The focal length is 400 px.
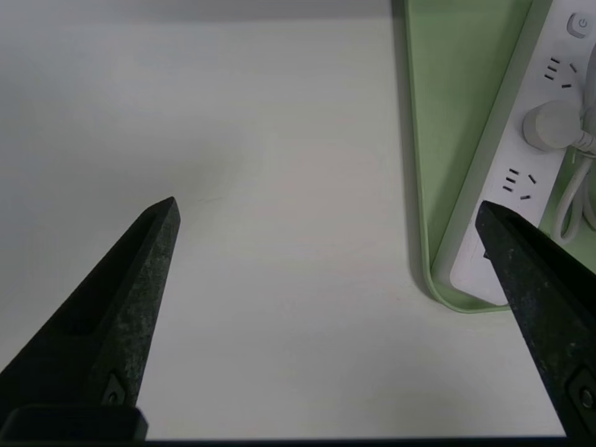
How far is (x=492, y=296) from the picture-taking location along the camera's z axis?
270 millimetres

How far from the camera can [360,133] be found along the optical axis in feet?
0.979

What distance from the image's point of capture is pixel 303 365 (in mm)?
289

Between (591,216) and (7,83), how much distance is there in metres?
0.438

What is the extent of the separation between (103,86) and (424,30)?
241mm

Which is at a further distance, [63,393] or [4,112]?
[4,112]

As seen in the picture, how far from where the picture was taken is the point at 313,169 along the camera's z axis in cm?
29.4

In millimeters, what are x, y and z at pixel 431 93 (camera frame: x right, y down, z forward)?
(101, -98, 303)

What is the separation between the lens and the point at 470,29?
1.008 ft

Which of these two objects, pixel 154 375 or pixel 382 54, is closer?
pixel 154 375

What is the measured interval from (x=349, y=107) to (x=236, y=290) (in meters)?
0.158

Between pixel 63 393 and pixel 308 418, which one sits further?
pixel 308 418

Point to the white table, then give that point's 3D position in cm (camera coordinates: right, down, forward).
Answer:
(210, 123), at (-6.3, -7.2, 28.9)

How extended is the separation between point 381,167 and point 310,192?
5.6 centimetres

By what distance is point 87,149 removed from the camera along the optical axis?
28.1 centimetres

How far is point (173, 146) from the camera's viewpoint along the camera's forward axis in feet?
0.938

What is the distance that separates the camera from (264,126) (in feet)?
0.959

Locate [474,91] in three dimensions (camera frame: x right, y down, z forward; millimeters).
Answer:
(135, -101, 306)
